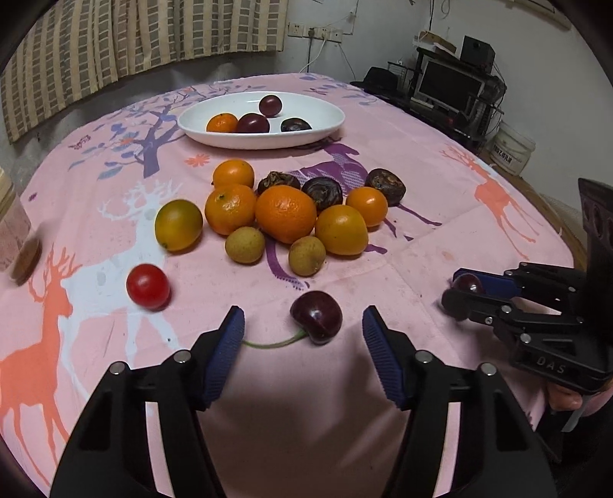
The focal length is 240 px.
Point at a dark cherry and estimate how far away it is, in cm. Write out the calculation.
Position in the image: (316, 316)
Endpoints: (301, 294), (335, 335)
Size in the image = sqrt((335 - 301)^2 + (335 - 294)^2) = 53 px
Real size: about 2.9 cm
Distance = focal length * real size / size in the image = 240 * 2.9 / 53 = 13.1 cm
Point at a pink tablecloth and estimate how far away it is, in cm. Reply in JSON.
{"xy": [441, 230], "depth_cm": 20.9}
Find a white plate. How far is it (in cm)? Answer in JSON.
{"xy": [322, 130], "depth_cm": 25.5}
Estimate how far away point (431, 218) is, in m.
0.222
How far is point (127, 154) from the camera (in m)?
0.261
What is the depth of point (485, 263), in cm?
18.5
